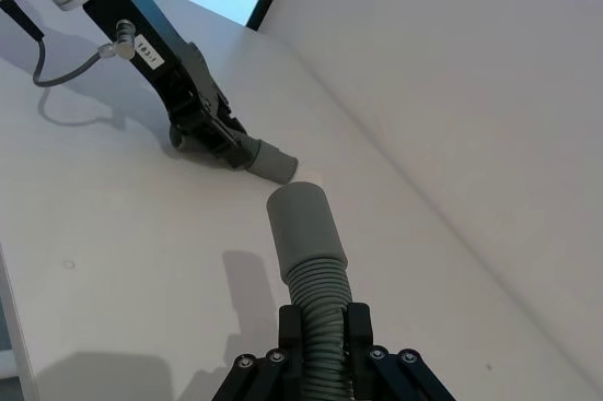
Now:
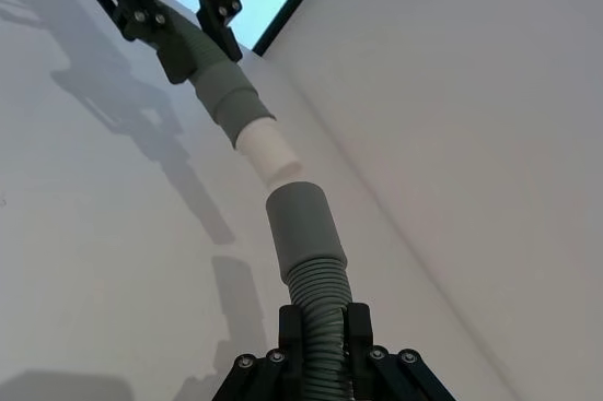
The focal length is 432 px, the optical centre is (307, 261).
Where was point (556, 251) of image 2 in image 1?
[586, 196]
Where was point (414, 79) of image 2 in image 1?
[417, 31]
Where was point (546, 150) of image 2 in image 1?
[567, 91]
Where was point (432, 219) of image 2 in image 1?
[453, 176]
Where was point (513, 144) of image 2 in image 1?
[531, 89]
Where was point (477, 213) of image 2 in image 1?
[500, 166]
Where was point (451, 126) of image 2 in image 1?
[462, 77]
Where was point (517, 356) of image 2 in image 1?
[554, 305]
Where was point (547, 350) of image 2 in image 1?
[585, 295]
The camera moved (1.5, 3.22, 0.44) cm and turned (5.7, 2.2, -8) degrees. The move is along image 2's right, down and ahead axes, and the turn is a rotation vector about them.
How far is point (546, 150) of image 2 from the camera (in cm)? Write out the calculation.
In image 1: (567, 91)
Lens distortion: small
With the camera's turn undone = (567, 91) rotated by (-5.7, -2.2, 8) degrees = (555, 176)
Shift in y = 176 - 150 = 26 px
Pixels from centre = 176 - 261 = -85 px
Depth = (focal length * move down - pixels from centre * move ahead) / shift = (432 * 3.22 - (-85) * 0.44) / 26 = (1391.04 - (-37.4)) / 26 = 1428.44 / 26 = 54.9 cm
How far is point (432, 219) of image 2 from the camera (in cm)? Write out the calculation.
In image 1: (453, 176)
Lens distortion: small
With the camera's turn undone = (453, 176) rotated by (-5.7, -2.2, 8) degrees = (440, 240)
Shift in y = 240 - 219 = 21 px
Pixels from centre = 240 - 261 = -21 px
Depth = (focal length * move down - pixels from centre * move ahead) / shift = (432 * 3.22 - (-21) * 0.44) / 21 = (1391.04 - (-9.24)) / 21 = 1400.28 / 21 = 66.7 cm
